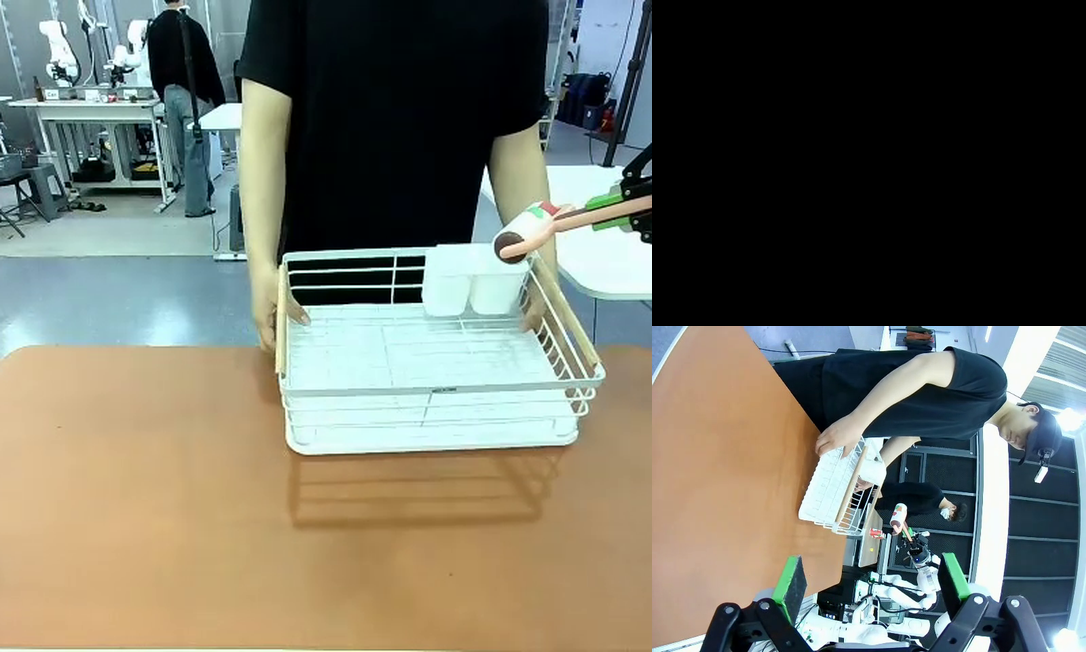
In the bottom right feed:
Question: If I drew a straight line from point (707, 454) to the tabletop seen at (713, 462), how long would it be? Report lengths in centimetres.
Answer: 2.2cm.

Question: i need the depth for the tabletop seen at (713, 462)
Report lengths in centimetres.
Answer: 37.7cm.

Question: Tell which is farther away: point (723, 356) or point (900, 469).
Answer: Point (900, 469).

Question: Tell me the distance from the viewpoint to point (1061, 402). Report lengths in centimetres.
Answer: 269.4cm.

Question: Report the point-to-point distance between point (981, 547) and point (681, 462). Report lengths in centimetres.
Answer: 344.6cm.

